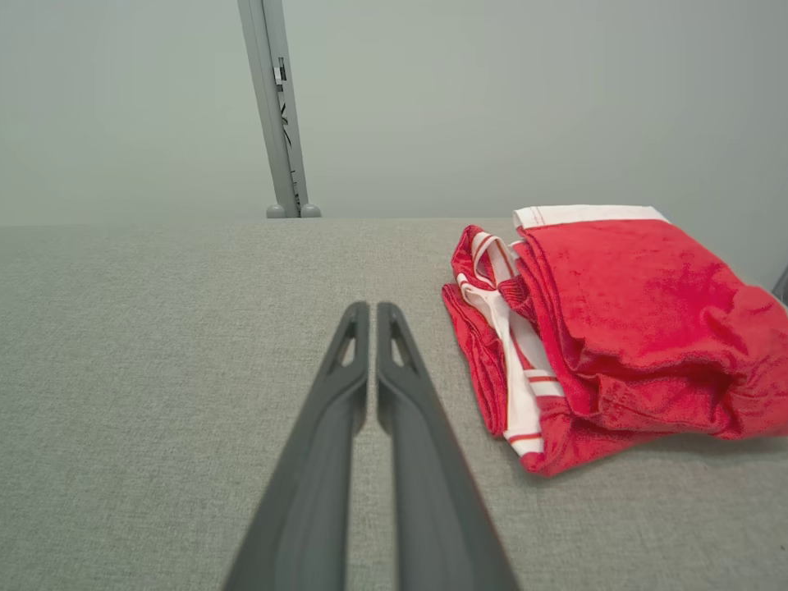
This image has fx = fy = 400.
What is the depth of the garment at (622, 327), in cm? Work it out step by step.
Real size ≈ 18.7 cm
Opposite edges: (464, 354), (776, 301)
Size in the image = √((776 − 464)² + (354 − 301)²) = 316 px
Distance from the camera = focal length × real size ÷ size in the image = 400 × 18.7 ÷ 316 = 23.7 cm
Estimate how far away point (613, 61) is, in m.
0.598
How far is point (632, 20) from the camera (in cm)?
56.5
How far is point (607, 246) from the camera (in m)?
0.268
